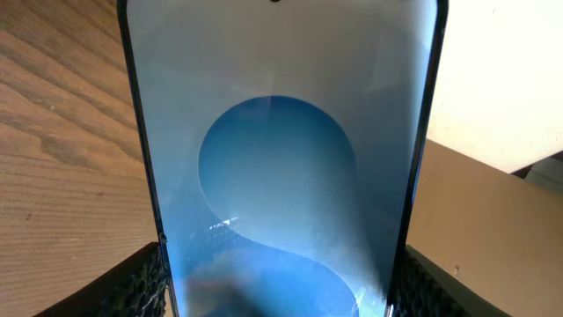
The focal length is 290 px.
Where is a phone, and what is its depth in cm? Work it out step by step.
Location: (282, 84)
Endpoints: (144, 158), (420, 158)
Size in pixels = 420 - 144 = 276 px
Physical size: about 7.7 cm
Depth = focal length * physical size / size in pixels = 290 * 7.7 / 276 = 8.1 cm
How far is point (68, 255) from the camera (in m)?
0.196
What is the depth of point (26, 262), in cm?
17.4
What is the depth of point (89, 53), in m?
0.147
